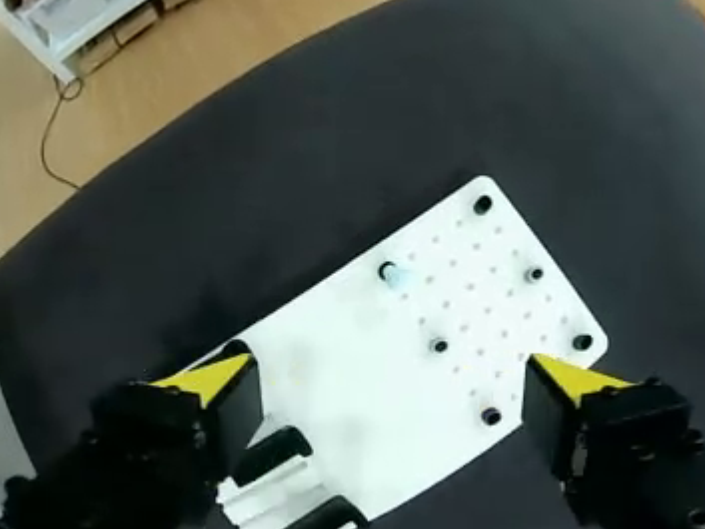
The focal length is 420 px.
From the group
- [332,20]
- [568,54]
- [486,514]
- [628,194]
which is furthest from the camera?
[332,20]

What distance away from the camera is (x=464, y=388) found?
0.868 feet

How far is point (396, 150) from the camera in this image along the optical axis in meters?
0.304

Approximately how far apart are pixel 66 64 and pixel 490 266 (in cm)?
170.7

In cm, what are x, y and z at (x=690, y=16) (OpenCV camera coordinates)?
(37.8, -27.3, 30.0)

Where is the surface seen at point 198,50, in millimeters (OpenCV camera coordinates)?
(-537, -690, 1219)

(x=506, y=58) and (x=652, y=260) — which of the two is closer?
(x=652, y=260)

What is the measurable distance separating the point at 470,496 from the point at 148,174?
0.350 meters

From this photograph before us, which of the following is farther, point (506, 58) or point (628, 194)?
point (506, 58)

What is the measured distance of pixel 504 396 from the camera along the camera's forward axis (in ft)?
0.856

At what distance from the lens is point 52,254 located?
32.0cm

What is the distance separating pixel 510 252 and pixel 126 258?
29.5 cm

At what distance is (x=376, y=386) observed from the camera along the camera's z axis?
0.271 meters

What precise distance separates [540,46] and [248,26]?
1.197 m

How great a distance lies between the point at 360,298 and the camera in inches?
11.08

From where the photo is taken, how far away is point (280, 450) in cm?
24.9

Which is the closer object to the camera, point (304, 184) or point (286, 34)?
point (304, 184)

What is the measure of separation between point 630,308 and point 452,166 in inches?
6.86

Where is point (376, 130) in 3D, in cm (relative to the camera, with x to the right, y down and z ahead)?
(1.7, -10.1, 30.8)

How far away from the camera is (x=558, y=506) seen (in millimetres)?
248

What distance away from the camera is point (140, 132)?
1.193 metres

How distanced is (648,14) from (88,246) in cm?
59.2

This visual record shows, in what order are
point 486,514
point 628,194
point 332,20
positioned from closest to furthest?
point 486,514
point 628,194
point 332,20
